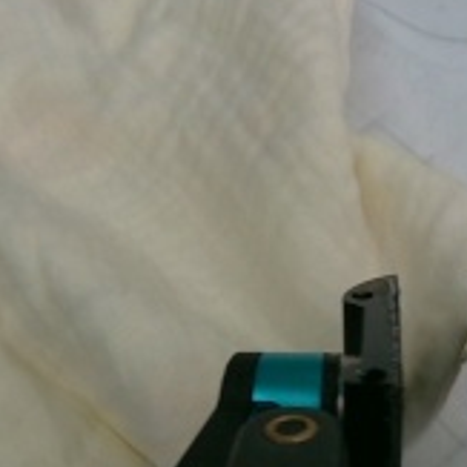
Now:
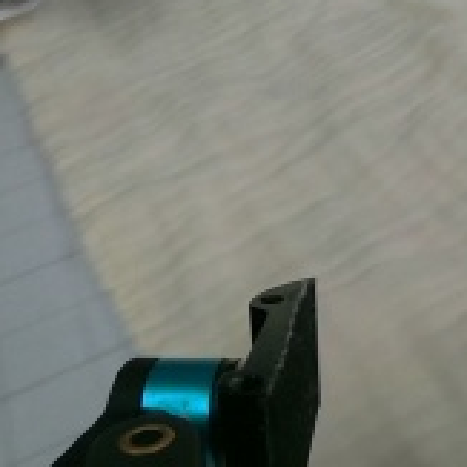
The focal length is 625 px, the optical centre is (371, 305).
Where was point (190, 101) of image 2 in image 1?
out of view
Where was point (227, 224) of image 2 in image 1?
out of view
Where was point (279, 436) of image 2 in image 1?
on the gripper
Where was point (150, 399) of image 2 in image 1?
on the gripper
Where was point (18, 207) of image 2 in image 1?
out of view
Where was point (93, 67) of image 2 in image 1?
out of view
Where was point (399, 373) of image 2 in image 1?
out of view
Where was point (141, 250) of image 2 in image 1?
out of view
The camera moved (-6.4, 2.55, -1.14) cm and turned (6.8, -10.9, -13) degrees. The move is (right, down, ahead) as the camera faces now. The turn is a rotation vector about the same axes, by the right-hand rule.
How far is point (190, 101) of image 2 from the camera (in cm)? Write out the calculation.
Same point in image 1: out of view, so can't triangulate
Depth by eye ~ 21.7 cm
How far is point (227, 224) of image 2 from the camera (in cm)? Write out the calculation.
Same point in image 1: out of view, so can't triangulate
Depth by eye ~ 18.2 cm
